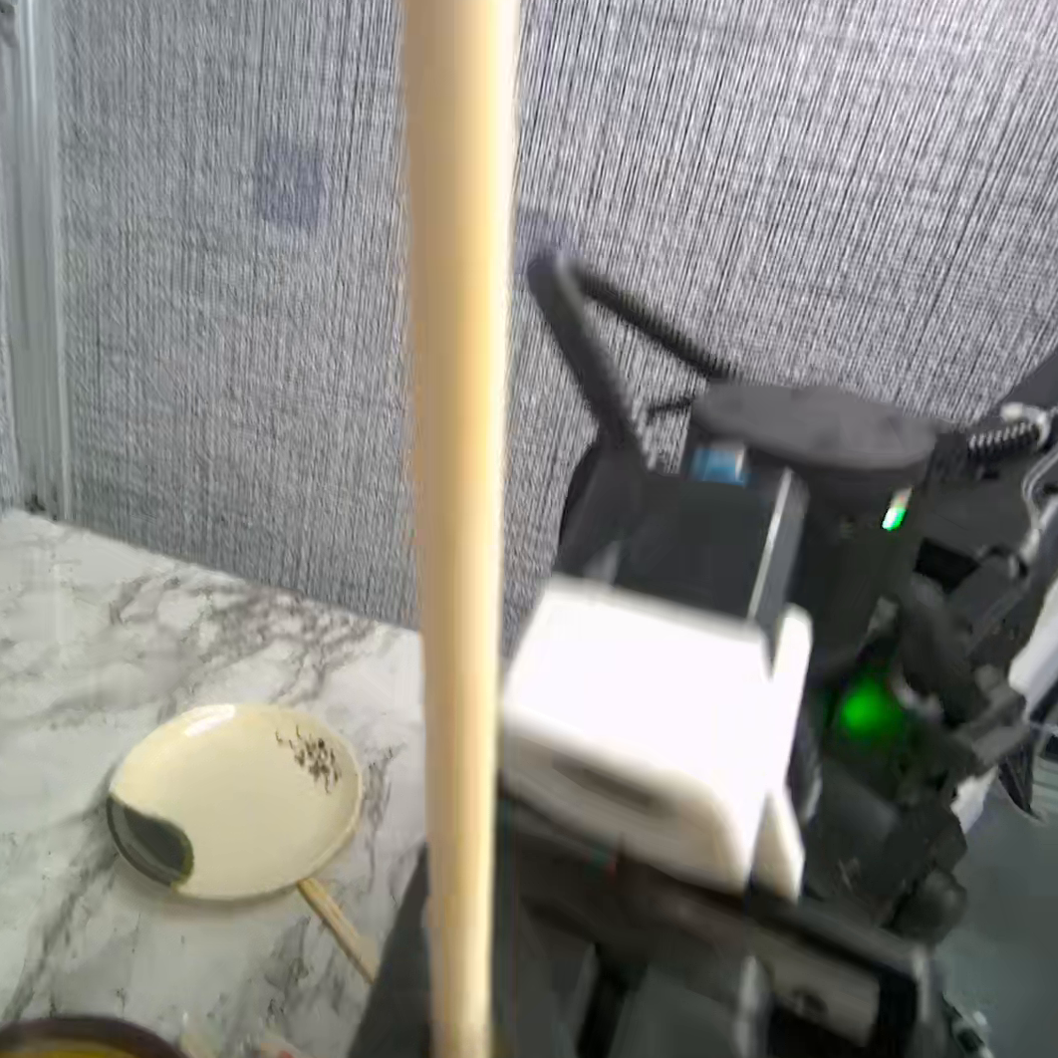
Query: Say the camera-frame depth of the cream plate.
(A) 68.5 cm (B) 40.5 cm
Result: (B)
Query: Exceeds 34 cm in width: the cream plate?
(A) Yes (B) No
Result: (B)
